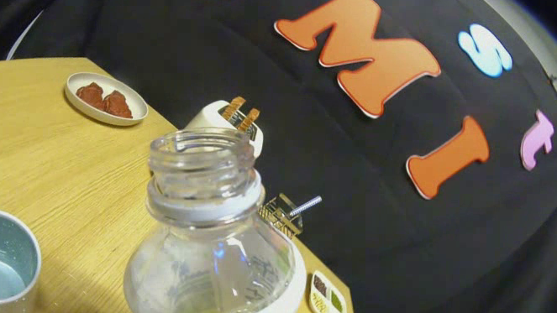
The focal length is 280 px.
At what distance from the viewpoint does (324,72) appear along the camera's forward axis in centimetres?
65.2

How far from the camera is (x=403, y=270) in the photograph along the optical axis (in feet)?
2.445

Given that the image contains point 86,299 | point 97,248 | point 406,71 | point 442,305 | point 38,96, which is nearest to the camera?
point 86,299

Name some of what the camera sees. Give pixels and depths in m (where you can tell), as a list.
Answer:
- small wire rack (286, 212)
- small white tray (327, 300): 0.532 m
- white plate (105, 97): 0.529 m
- clear plastic bottle (213, 273)

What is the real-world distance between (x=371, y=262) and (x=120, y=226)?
714mm

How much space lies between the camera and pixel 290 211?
578 mm

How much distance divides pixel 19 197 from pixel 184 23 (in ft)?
2.114

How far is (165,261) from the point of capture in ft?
0.223

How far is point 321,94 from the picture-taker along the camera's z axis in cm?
66.5

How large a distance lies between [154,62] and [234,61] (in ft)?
0.751

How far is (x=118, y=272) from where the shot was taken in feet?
0.849

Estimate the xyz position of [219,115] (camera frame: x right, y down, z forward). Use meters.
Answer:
(-0.096, -0.084, 0.464)

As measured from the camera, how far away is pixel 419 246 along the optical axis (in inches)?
28.49

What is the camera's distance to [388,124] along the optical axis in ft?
2.183

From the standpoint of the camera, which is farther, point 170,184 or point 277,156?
point 277,156

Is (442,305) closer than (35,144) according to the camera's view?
No

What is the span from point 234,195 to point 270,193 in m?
0.675

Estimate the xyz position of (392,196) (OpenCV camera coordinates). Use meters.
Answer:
(0.315, 0.106, 0.705)
